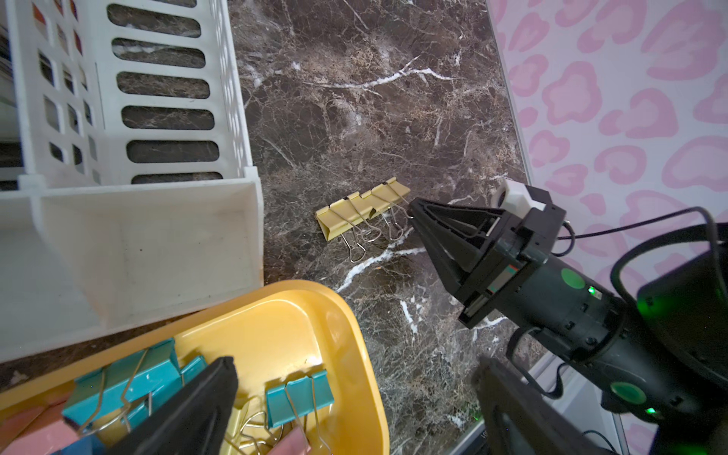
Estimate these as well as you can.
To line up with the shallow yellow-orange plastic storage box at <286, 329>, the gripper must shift left.
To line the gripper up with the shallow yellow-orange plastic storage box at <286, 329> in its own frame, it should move 5.8 centimetres left and 8.1 centimetres down.
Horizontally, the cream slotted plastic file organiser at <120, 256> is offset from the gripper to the left.
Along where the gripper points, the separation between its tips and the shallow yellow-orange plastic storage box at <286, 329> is 9.3 centimetres.
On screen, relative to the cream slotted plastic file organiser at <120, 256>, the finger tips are lower.
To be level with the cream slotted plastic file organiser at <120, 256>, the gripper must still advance 7.8 centimetres.
